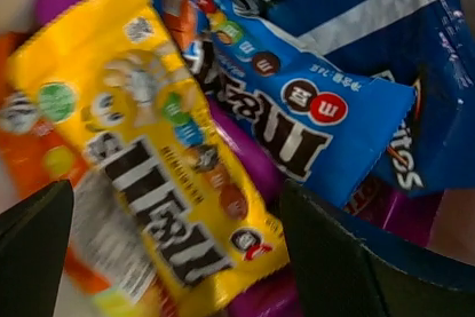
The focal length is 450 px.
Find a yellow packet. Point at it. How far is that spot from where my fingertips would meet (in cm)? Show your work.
Where the fingertips would meet: pixel (173, 180), depth ~ 14.9 cm
Yellow packet: pixel (105, 73), depth ~ 16.3 cm
Forward = object depth - fingertip depth = 16.3 - 14.9 = 1.4 cm
Right of the fingertips ~ -2.5 cm
Down from the fingertips ~ -3.7 cm
Total distance = sqrt(forward**2 + right**2 + down**2) = sqrt(1.4**2 + (-2.5)**2 + (-3.7)**2) = 4.7 cm
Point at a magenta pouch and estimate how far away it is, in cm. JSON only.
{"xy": [266, 314], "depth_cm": 17.3}
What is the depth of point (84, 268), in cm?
17.1
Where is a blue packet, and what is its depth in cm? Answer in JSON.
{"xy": [324, 121], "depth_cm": 15.3}
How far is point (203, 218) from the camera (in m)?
0.167
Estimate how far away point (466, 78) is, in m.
0.132
